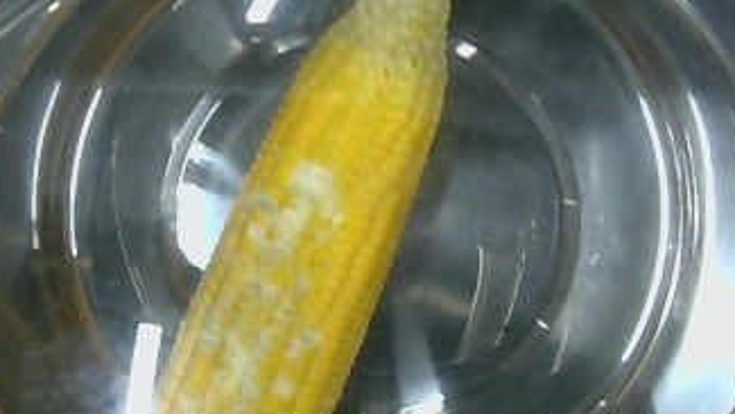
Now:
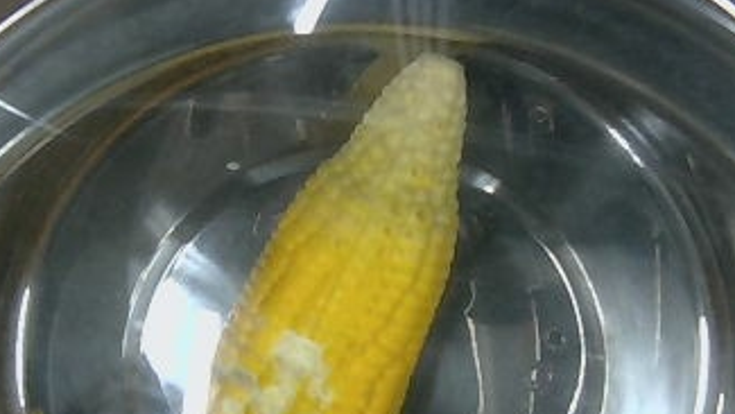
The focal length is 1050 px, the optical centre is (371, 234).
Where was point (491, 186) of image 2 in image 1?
[478, 61]
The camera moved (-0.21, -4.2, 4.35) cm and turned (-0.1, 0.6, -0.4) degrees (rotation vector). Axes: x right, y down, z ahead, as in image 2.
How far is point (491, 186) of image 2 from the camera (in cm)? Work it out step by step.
In image 1: (478, 61)
Lens distortion: small
With the camera's turn undone = (478, 61) rotated by (0.1, -0.6, 0.4) degrees = (468, 60)
Shift in y = 60 − 186 = -126 px
Pixels from centre = 60 − 234 = -174 px
Depth = (focal length × move down − pixels from centre × move ahead) / shift = (1050 × (-4.2) − (-174) × 4.35) / (-126) = (-4410 − (-756.9)) / (-126) = -3653.1 / (-126) = 29.0 cm
